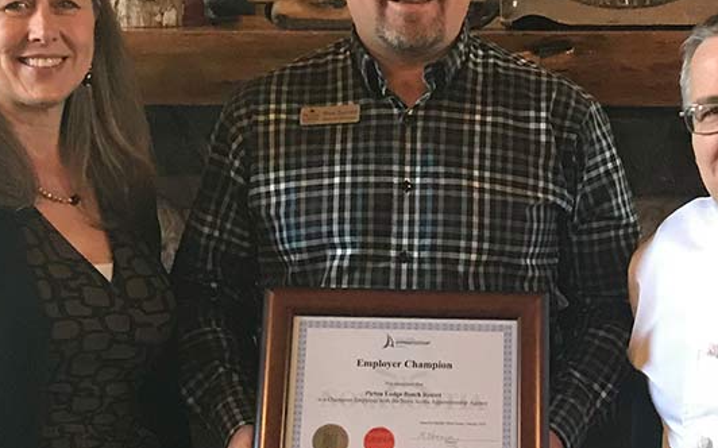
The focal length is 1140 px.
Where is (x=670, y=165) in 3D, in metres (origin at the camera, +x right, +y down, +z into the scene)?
(0.62, -0.11, 2.21)

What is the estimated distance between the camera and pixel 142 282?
5.70 feet

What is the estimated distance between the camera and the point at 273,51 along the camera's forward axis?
202 cm

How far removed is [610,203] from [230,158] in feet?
1.99

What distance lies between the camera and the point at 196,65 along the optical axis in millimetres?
2041

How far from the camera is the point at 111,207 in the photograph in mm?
1792

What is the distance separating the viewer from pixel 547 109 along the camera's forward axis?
1.78 metres

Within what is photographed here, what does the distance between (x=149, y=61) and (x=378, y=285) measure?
63cm

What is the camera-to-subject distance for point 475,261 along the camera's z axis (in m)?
1.74

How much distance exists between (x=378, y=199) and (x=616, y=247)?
1.28ft

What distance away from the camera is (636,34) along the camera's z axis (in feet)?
6.41

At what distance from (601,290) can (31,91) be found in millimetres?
913

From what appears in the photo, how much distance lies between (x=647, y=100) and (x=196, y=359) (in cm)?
88

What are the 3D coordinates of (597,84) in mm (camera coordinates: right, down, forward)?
(421, -246, 1974)

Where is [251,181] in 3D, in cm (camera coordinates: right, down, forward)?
(-17, -7, 182)

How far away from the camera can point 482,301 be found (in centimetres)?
163

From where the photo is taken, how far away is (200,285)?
1845mm

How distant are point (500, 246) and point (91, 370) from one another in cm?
61
